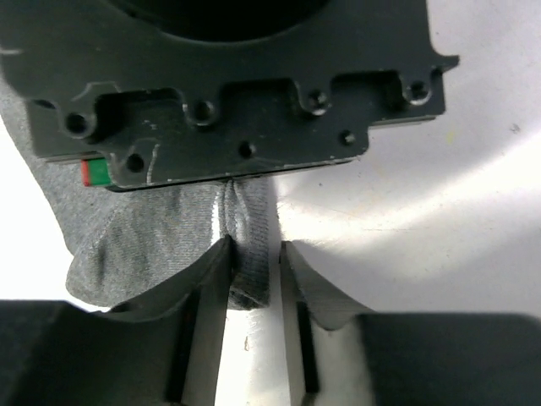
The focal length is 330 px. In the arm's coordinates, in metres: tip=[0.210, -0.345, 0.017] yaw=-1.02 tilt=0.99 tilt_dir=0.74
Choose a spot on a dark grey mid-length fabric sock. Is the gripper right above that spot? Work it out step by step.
Dark grey mid-length fabric sock: at (130, 240)
Where the gripper would land: (256, 244)
Offset right in the picture ≈ -0.067 m
Offset up in the picture ≈ 0.000 m
Picture right, in the arm's axes = (cos(yaw), sin(yaw)) = (cos(-1.02), sin(-1.02)) = (0.523, -0.852)
Picture up, in the arm's axes = (-sin(yaw), cos(yaw)) = (0.852, 0.523)
Move = offset right × picture right + offset up × picture up = -0.067 × (0.523, -0.852) + 0.000 × (0.852, 0.523) = (-0.035, 0.057) m
Target = tip + move = (0.210, -0.345) + (-0.035, 0.057) = (0.175, -0.288) m
Distance to move = √((-0.035)² + 0.057²) = 0.067 m
Lined up (within 0.02 m)? 0.067 ≥ 0.02, so no
